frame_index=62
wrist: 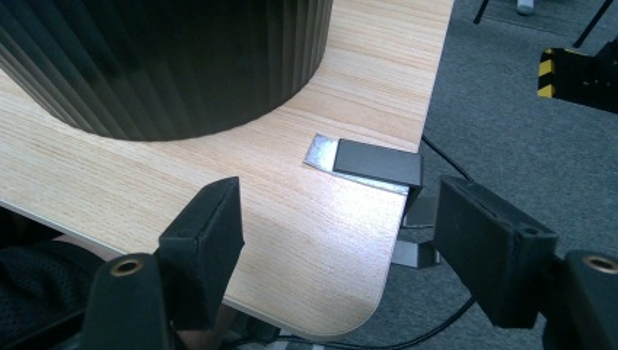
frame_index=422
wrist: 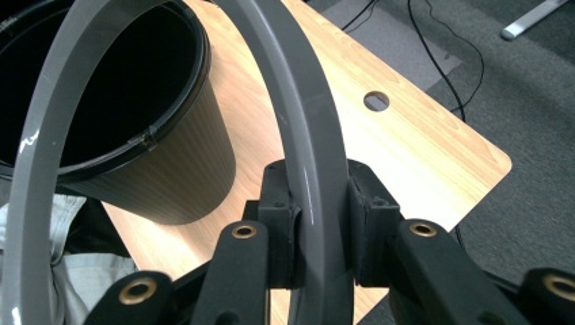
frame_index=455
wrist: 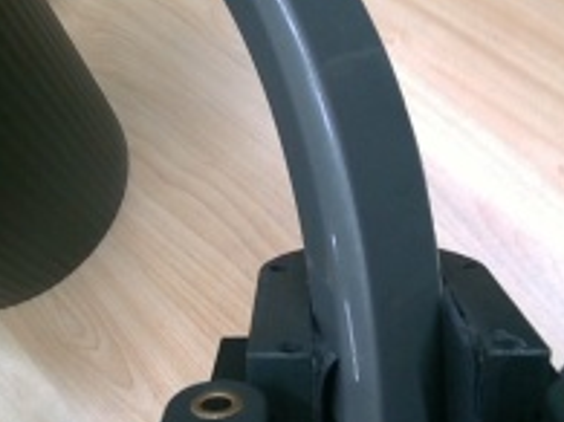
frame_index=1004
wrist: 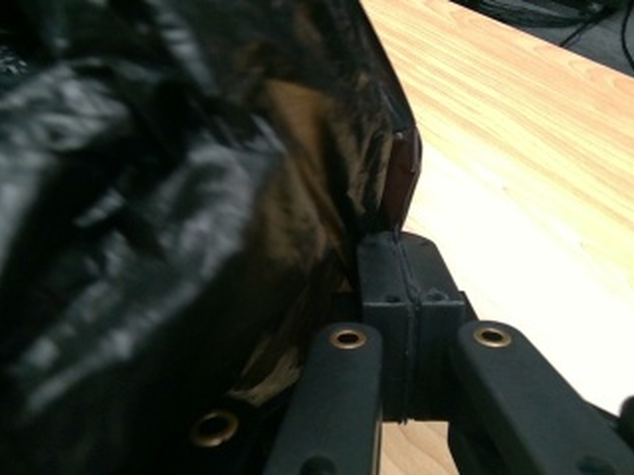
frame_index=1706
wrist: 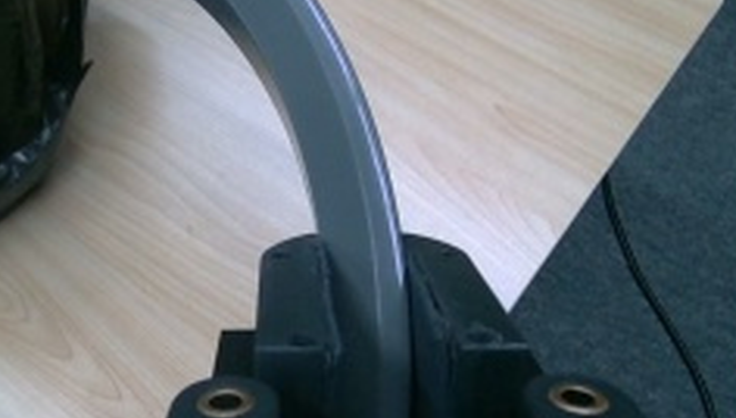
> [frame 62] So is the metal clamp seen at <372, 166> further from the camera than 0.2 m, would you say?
No
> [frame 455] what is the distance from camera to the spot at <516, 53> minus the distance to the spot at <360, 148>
Approximately 0.365 m
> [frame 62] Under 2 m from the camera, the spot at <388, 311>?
Yes
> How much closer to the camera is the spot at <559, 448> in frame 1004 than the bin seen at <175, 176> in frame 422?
0.286 m
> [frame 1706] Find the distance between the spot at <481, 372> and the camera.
Approximately 0.074 m
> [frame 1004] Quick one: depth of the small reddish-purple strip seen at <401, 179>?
Approximately 0.121 m
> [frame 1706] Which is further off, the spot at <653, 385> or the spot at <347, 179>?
The spot at <653, 385>
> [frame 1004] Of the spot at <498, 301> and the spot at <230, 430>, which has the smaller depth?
The spot at <230, 430>
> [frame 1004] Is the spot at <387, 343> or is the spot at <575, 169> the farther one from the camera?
The spot at <575, 169>
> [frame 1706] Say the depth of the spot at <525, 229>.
Approximately 0.416 m
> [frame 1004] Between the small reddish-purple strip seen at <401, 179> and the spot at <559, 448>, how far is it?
Approximately 0.086 m
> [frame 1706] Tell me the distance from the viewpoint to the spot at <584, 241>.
Approximately 1.141 m
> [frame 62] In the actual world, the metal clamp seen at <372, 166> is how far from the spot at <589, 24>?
Approximately 1.784 m
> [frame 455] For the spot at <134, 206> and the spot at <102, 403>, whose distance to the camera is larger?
The spot at <134, 206>
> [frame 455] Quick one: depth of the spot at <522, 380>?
Approximately 0.070 m
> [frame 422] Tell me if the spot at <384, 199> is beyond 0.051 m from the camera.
Yes
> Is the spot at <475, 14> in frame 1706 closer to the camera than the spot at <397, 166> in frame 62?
No
